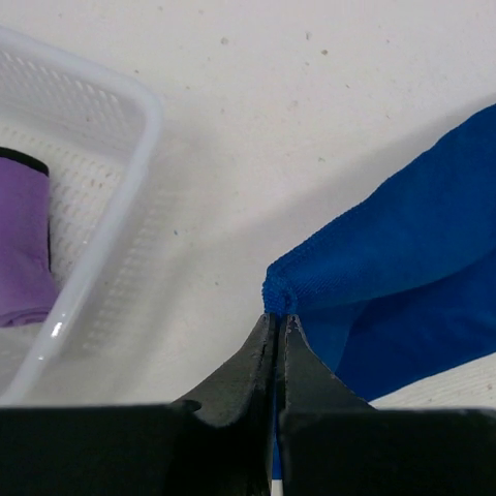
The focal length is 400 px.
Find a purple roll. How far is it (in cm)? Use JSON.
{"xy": [6, 180], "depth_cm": 32.8}
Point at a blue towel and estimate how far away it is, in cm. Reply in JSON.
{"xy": [489, 247], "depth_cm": 35.9}
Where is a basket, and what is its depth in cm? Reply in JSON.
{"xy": [41, 102], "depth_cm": 35.8}
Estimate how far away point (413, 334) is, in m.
0.355
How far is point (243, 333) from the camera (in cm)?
36.5
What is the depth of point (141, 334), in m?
0.361
